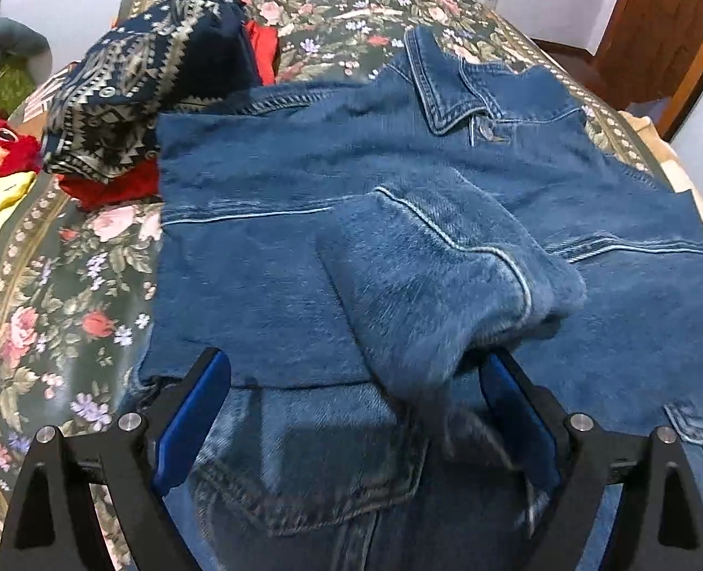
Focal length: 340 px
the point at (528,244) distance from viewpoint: 0.111 m
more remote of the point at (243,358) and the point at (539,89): the point at (539,89)
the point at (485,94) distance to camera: 0.256 m
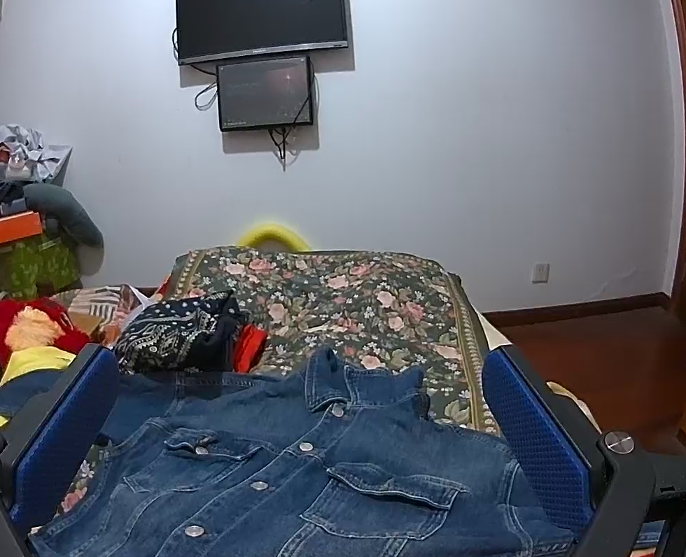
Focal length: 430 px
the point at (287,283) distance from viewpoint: 1.068 m
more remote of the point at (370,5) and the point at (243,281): the point at (370,5)
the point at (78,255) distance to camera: 1.912 m
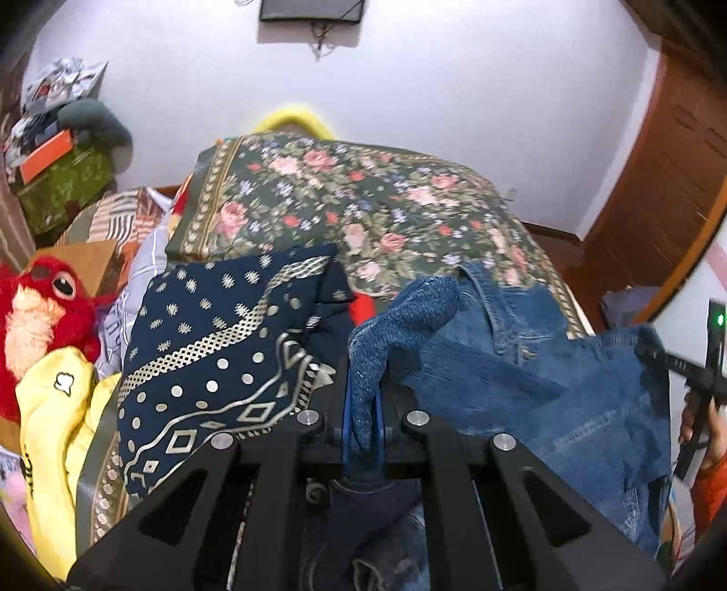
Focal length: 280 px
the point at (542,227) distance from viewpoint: 1.696 m
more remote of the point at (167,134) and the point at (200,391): the point at (167,134)
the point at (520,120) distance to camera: 1.097 m
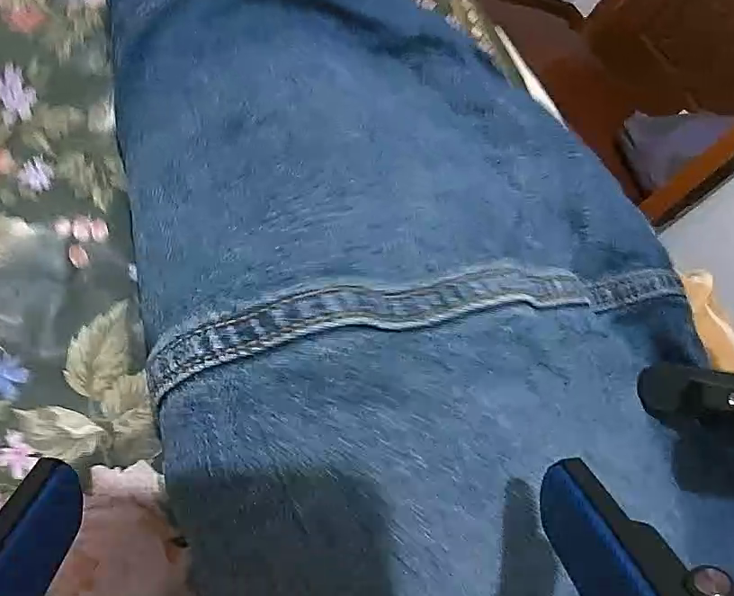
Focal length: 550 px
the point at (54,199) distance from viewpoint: 0.178 m
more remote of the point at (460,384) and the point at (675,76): the point at (675,76)
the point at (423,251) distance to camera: 0.153 m
